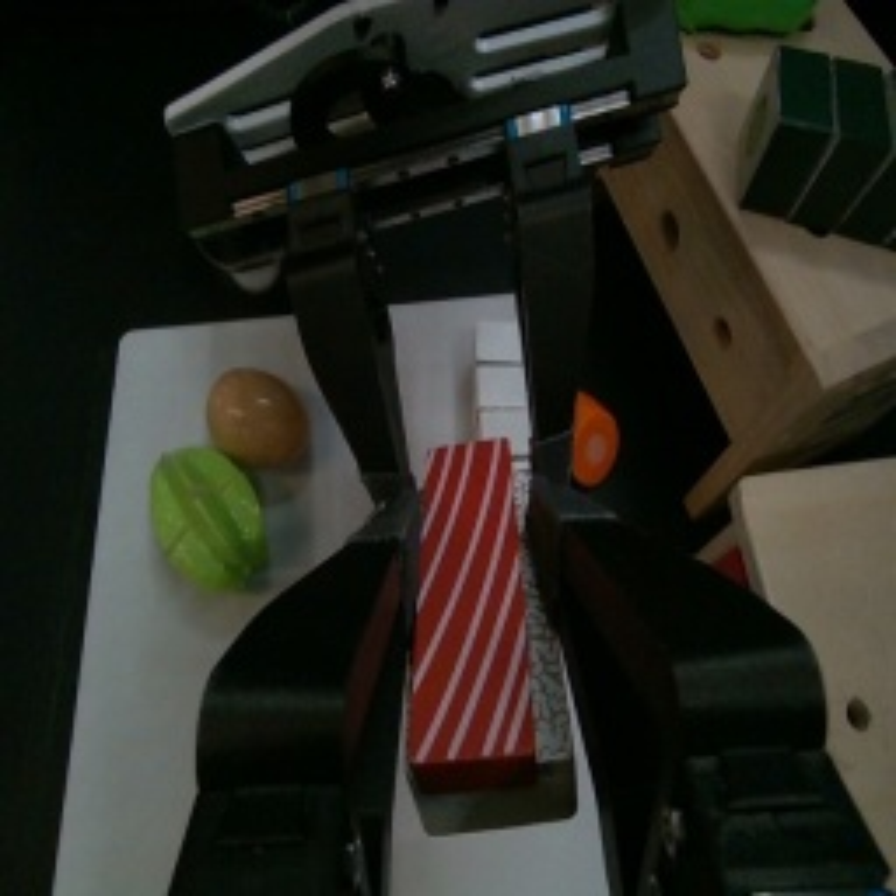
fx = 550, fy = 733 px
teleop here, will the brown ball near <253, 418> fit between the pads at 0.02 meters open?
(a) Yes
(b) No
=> b
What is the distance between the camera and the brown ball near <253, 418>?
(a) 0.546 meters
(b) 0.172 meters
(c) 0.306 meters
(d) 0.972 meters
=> c
